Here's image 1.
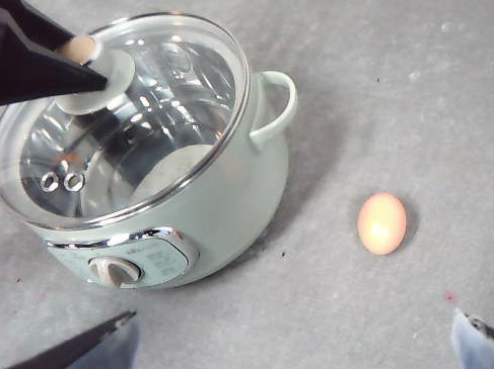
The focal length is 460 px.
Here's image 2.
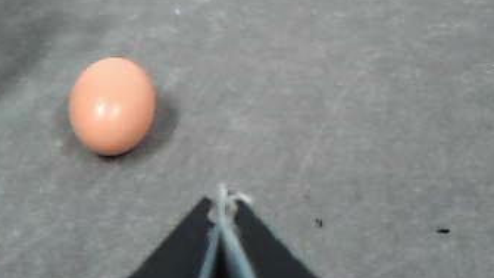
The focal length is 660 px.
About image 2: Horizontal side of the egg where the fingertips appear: right
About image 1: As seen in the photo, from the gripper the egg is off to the right.
